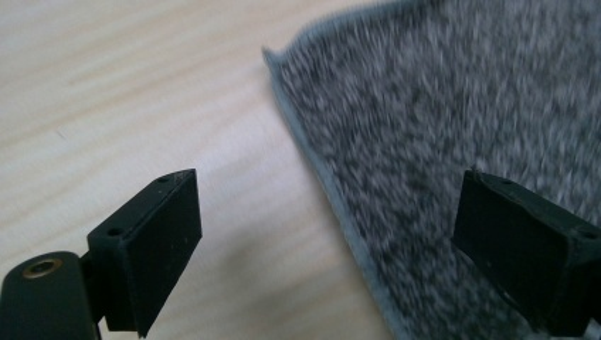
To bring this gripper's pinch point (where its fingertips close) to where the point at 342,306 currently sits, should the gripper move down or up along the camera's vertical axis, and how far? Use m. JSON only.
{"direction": "down", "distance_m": 0.042}

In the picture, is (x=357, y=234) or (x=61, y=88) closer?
(x=357, y=234)

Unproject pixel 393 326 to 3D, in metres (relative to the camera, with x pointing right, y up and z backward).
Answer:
(0.032, -0.054, -0.106)

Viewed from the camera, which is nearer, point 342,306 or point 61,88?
point 342,306

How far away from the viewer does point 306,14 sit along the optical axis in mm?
157

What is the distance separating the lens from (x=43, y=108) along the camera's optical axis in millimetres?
146

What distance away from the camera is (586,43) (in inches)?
5.42

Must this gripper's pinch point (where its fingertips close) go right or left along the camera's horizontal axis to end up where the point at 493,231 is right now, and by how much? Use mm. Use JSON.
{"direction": "right", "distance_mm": 38}

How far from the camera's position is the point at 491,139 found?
0.126 meters

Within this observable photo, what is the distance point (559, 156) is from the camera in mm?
122

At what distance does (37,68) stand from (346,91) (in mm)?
155

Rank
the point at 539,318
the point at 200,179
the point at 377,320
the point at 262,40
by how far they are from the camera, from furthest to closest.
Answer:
the point at 262,40, the point at 200,179, the point at 377,320, the point at 539,318

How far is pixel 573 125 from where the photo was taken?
0.413 ft

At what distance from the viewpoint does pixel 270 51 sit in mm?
148

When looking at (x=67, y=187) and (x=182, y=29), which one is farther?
(x=182, y=29)

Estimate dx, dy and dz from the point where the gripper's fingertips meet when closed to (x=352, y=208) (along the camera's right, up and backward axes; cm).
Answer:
(1.0, -0.8, -0.6)

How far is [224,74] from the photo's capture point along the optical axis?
0.482ft

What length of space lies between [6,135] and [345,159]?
156 millimetres

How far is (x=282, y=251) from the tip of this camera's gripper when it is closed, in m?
0.029

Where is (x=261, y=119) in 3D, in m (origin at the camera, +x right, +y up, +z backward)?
(-0.017, 0.023, -0.138)

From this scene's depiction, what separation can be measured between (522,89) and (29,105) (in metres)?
0.227

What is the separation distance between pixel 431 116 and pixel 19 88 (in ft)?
0.643

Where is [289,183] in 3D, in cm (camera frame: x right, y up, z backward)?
(-0.4, -0.5, -12.7)

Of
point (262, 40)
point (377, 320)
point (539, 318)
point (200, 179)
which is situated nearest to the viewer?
point (539, 318)

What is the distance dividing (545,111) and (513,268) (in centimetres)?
9.2

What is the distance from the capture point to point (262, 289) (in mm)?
114

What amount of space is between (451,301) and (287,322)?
58 mm
